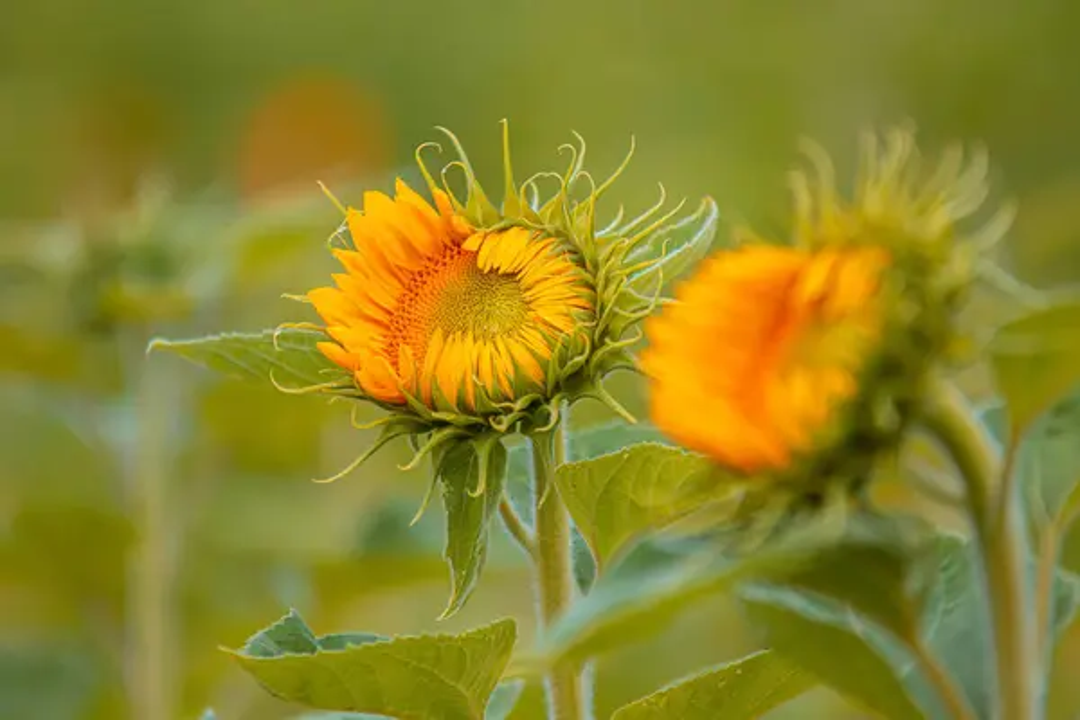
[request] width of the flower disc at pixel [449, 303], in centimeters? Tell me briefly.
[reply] Measured across, the flower disc at pixel [449, 303] comes to 8.8 cm.
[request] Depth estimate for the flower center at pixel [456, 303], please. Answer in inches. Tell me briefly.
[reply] Along the camera's viewing axis, the flower center at pixel [456, 303] is 32.8 in out.
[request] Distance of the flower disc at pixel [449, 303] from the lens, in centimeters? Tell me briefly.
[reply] Looking through the camera, the flower disc at pixel [449, 303] is about 83.4 cm away.
